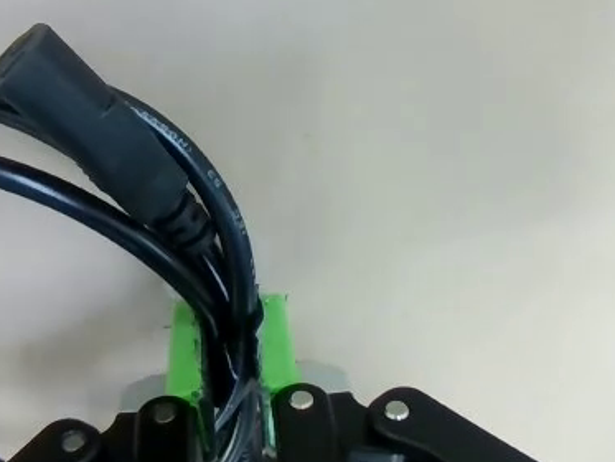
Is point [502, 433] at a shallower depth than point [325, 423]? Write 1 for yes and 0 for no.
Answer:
0
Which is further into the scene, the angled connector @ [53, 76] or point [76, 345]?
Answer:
point [76, 345]
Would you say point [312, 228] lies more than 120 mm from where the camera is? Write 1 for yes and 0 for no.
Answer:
1
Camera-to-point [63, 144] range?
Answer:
105 mm
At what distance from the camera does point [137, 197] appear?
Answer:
117 mm
